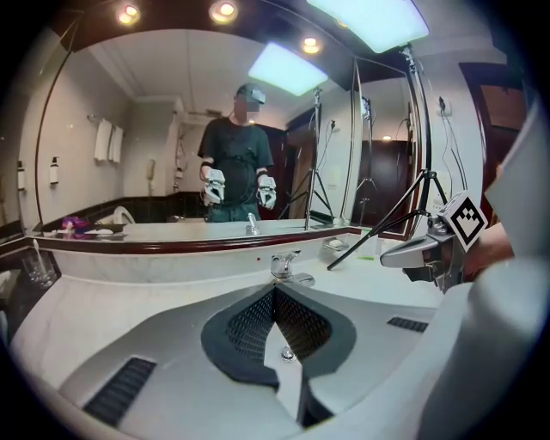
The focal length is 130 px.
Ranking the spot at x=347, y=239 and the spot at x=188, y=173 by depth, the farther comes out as the spot at x=188, y=173.
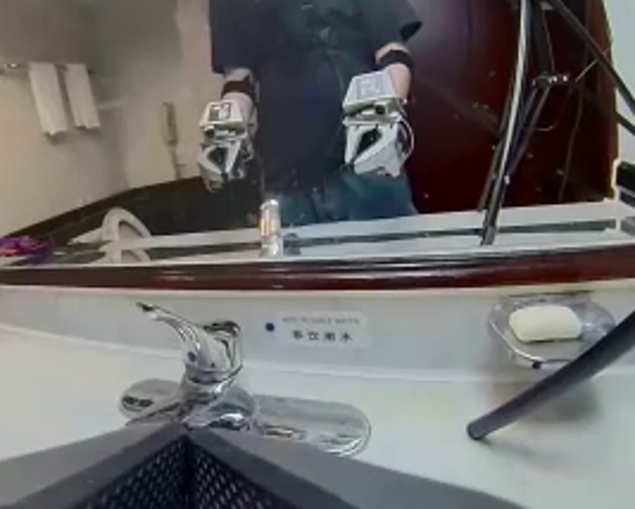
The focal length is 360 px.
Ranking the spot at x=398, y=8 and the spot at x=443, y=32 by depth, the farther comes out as the spot at x=443, y=32.
